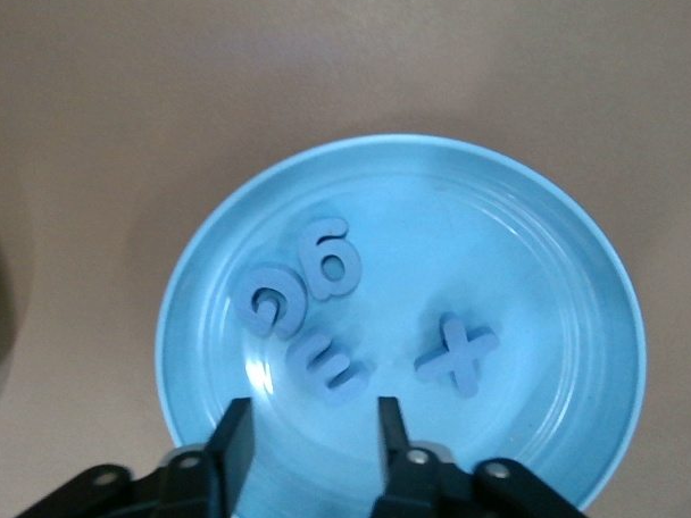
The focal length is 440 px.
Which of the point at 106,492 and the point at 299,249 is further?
the point at 299,249

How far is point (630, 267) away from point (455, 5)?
13.3 cm

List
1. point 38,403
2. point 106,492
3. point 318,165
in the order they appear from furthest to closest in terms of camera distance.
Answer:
point 38,403 → point 318,165 → point 106,492

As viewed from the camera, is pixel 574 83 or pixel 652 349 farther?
pixel 652 349

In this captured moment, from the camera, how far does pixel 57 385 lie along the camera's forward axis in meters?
0.223

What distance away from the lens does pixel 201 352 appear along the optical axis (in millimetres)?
190

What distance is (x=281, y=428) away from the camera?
8.21 inches

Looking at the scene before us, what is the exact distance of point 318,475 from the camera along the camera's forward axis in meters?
0.209

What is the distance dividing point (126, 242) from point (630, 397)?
0.225 meters

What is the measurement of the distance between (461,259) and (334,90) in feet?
0.295

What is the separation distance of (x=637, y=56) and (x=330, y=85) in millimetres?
122

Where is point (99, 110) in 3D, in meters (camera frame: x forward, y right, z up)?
(0.190, -0.108, 0.065)

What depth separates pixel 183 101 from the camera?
0.615 feet

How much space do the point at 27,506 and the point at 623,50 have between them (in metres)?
0.367

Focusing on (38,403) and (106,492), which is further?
(38,403)

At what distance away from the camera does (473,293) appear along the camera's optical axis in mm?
194

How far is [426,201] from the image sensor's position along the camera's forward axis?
0.184 meters

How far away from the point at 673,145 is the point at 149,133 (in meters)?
0.221

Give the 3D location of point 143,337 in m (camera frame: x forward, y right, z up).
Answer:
(0.214, -0.099, -0.039)

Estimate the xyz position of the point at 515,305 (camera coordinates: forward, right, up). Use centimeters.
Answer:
(19.4, 7.5, -2.0)

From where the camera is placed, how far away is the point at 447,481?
0.111 metres

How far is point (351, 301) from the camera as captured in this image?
0.651 ft

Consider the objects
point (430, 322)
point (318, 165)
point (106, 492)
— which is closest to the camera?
point (106, 492)
